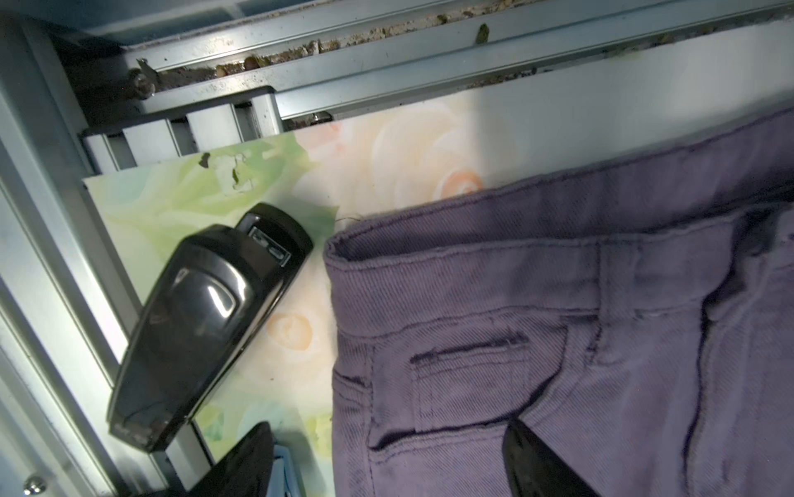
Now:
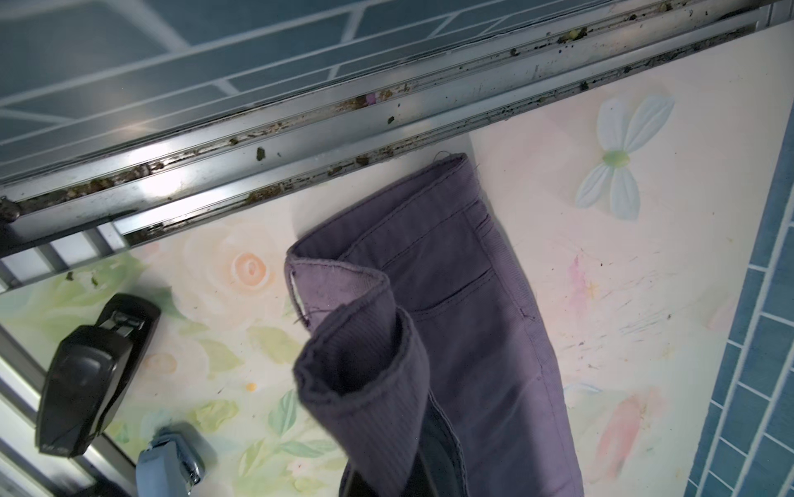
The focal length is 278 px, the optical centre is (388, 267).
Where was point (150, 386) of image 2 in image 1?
[268, 364]
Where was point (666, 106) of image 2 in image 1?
out of view
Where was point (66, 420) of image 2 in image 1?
[157, 392]
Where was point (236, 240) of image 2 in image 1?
[451, 145]
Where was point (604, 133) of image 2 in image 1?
out of view
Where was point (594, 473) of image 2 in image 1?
out of view
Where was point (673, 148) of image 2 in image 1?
out of view
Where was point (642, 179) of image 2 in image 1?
out of view
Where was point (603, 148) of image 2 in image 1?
out of view
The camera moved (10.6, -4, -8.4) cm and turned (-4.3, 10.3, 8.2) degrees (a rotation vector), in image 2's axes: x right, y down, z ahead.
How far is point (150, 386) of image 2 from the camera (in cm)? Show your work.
Same point in image 1: (268, 364)
Lens distortion: small, but non-square pixels can throw off triangulation
Estimated depth ≈ 21.5 cm
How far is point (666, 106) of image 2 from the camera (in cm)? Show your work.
Same point in image 1: out of view, so can't triangulate
Estimated depth ≈ 26.0 cm
